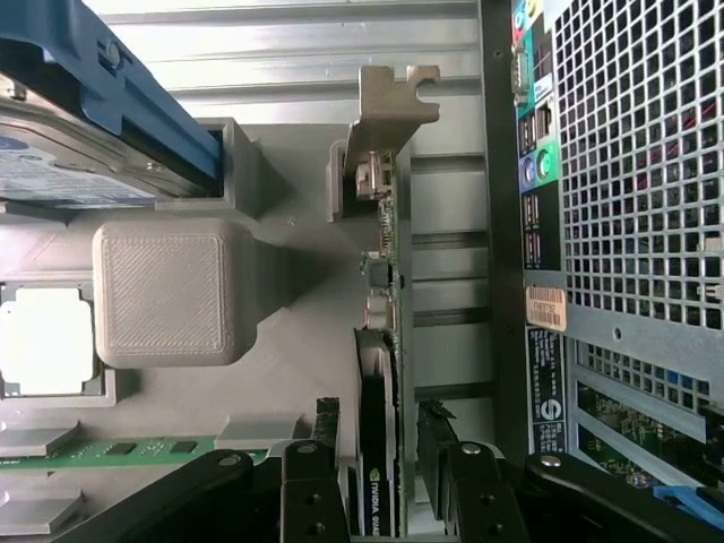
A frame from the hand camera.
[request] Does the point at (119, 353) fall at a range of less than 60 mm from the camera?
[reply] No
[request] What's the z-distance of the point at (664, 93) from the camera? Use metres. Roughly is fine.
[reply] Approximately 0.12 m
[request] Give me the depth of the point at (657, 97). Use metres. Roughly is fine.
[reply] Approximately 0.12 m
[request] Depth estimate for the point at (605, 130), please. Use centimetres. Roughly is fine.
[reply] Approximately 15 cm
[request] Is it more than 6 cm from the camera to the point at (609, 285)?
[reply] Yes
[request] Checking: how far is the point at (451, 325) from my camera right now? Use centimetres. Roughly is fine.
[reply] Approximately 23 cm
